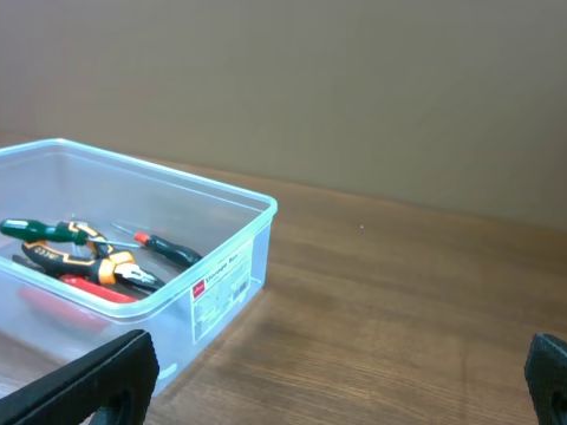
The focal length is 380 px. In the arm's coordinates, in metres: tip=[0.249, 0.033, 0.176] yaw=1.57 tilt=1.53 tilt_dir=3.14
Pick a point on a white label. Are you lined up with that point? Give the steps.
White label: pixel (219, 291)
Spot straight below the gripper: below the image
Offset right in the image ≈ -0.086 m
Offset up in the image ≈ 0.178 m
Image right, in the arm's axes = (cos(yaw), sin(yaw)) = (cos(1.57), sin(1.57)) = (0.001, 1.000)
Image up, in the arm's axes = (-sin(yaw), cos(yaw)) = (-1.000, 0.001)
Move = offset right × image right + offset up × image up = -0.086 × (0.001, 1.000) + 0.178 × (-1.000, 0.001) = (-0.178, -0.086) m
New position = tip + move = (0.249, 0.033) + (-0.178, -0.086) = (0.071, -0.053) m
Length of the move = √((-0.178)² + (-0.086)²) = 0.198 m
Lined up (within 0.02 m)? 0.198 ≥ 0.02, so no
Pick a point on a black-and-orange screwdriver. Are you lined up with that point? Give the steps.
Black-and-orange screwdriver: pixel (174, 252)
Spot straight below the gripper: below the image
Offset right in the image ≈ -0.163 m
Offset up in the image ≈ 0.276 m
Image right, in the arm's axes = (cos(yaw), sin(yaw)) = (cos(1.57), sin(1.57)) = (0.001, 1.000)
Image up, in the arm's axes = (-sin(yaw), cos(yaw)) = (-1.000, 0.001)
Move = offset right × image right + offset up × image up = -0.163 × (0.001, 1.000) + 0.276 × (-1.000, 0.001) = (-0.276, -0.163) m
New position = tip + move = (0.249, 0.033) + (-0.276, -0.163) = (-0.027, -0.130) m
Length of the move = √((-0.276)² + (-0.163)²) = 0.321 m
Lined up (within 0.02 m)? 0.321 ≥ 0.02, so no
